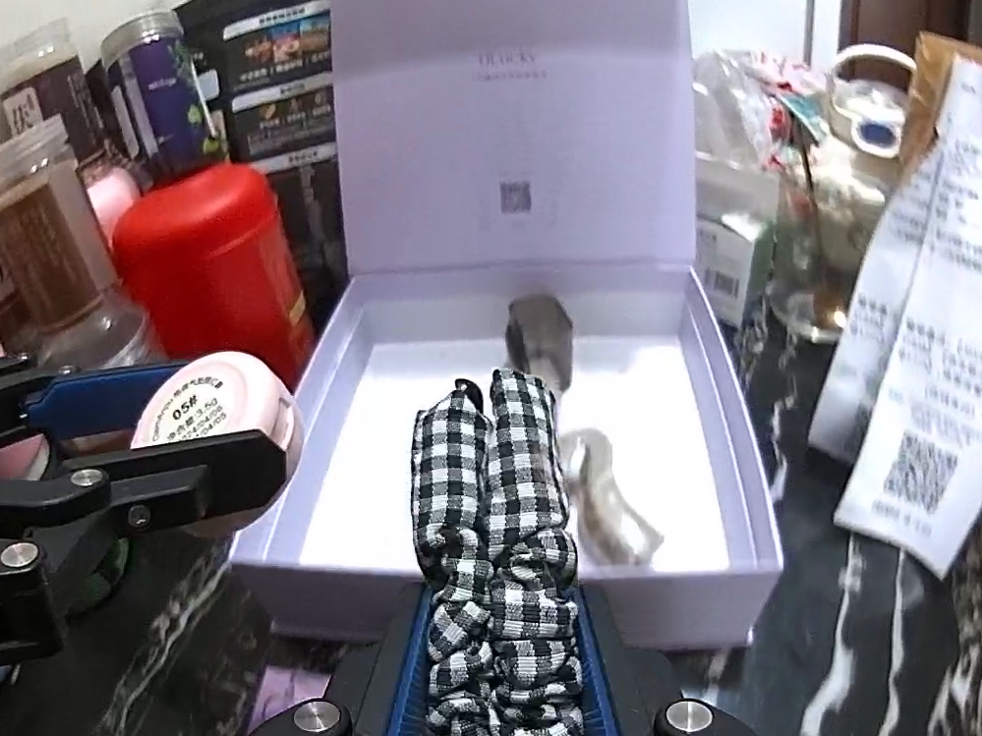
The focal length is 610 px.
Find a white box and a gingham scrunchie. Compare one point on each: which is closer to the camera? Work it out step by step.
White box: pixel (512, 41), depth ~ 30.5 cm
Gingham scrunchie: pixel (491, 512), depth ~ 11.6 cm
Comparison: 11.6 < 30.5
Answer: gingham scrunchie
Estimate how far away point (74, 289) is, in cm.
24.3
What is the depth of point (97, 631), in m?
0.266
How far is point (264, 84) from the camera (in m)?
0.326
